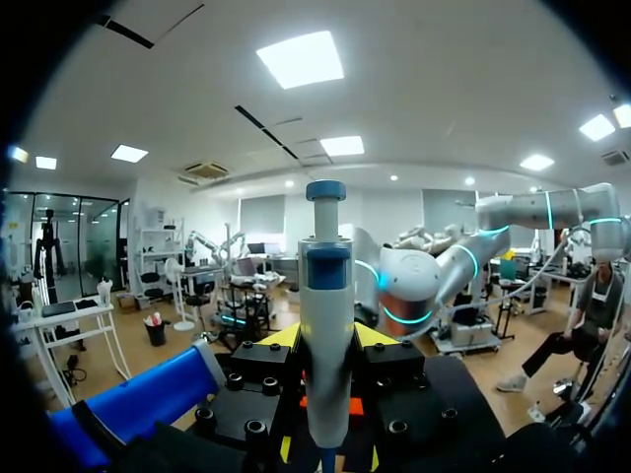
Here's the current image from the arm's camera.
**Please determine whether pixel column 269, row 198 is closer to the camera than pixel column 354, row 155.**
No

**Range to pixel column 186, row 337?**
2.03 m

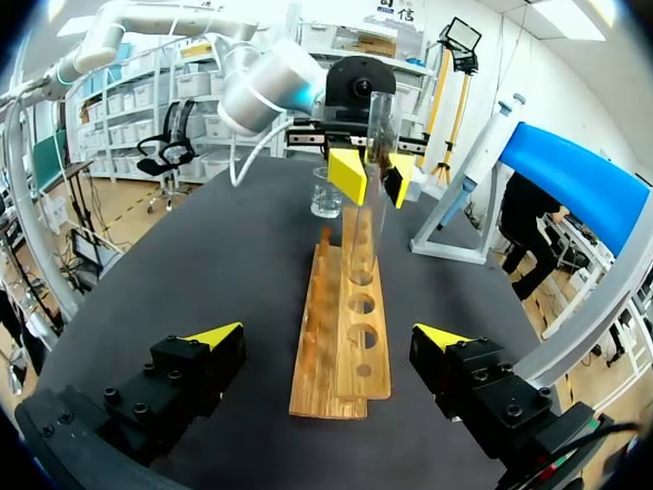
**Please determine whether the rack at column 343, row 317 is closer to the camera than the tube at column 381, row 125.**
No

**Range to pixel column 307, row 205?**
0.48 m

